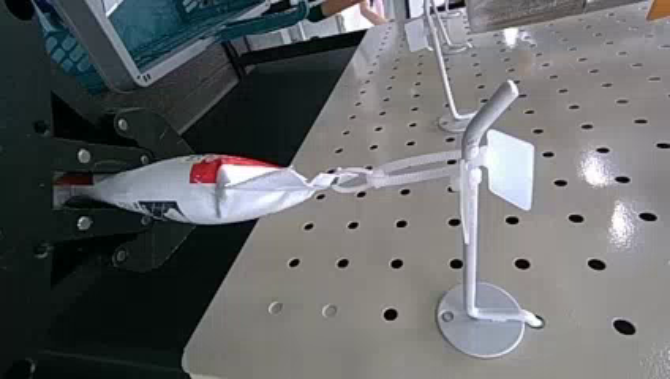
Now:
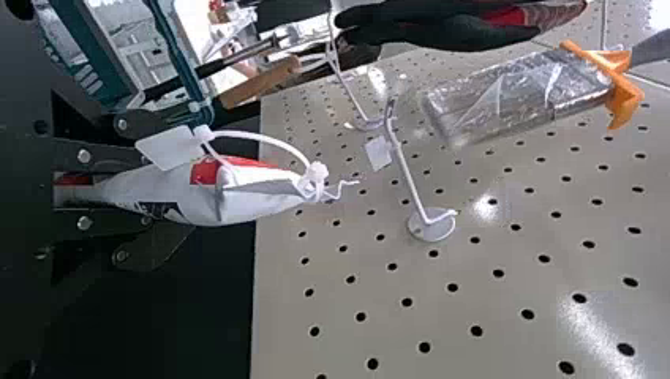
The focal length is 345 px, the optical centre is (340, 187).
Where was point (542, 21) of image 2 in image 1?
out of view
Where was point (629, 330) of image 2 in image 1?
[590, 209]
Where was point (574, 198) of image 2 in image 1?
[617, 116]
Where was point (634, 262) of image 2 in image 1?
[639, 167]
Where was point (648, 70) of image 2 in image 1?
out of view
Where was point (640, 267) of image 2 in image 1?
[643, 171]
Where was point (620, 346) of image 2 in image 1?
[572, 217]
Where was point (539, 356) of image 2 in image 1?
[495, 211]
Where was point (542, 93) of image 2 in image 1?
out of view
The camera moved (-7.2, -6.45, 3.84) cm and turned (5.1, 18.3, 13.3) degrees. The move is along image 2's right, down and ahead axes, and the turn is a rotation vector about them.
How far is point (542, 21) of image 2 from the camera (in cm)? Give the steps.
In image 1: out of view, so can't triangulate
Depth ≈ 32.8 cm
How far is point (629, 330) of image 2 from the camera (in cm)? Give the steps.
In image 1: (590, 209)
Lens distortion: small
Without the rotation = (590, 209) rotated by (-5.1, -18.3, -13.3) degrees = (453, 196)
Parallax in x = 453 - 629 = -176 px
Pixels from centre = 453 - 340 = 113 px
Depth = (focal length × move right - pixels from centre × move ahead) / parallax = (345 × (-7.2) - 113 × 3.84) / (-176) = (-2484 - 433.92) / (-176) = -2917.92 / (-176) = 16.6 cm
